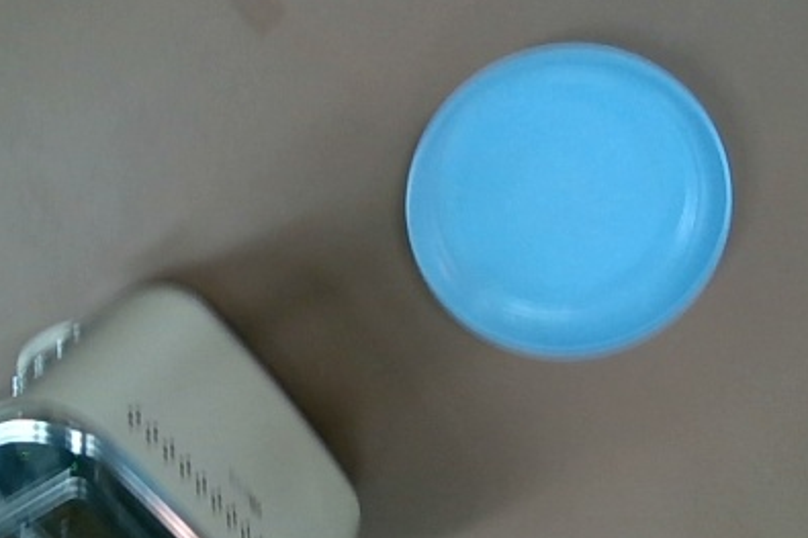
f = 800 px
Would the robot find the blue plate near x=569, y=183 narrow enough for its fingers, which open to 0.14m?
Nope.
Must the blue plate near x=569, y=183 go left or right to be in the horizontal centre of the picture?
left
